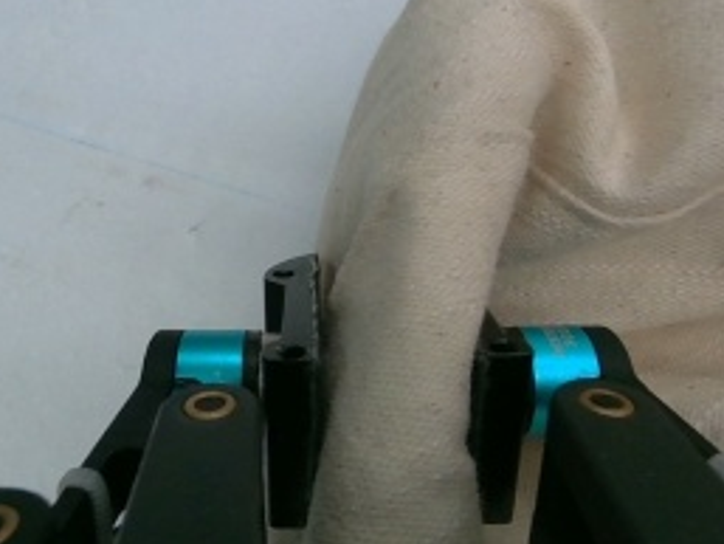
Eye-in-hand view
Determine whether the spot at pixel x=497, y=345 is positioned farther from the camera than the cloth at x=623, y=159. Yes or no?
No
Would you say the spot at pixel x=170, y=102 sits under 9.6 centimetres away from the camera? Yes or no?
No
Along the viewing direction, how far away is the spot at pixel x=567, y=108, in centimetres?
10.4 centimetres
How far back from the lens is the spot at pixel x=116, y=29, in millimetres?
176 millimetres
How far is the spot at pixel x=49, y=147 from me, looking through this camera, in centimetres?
16.4 centimetres
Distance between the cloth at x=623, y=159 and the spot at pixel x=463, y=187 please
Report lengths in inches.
1.4 inches
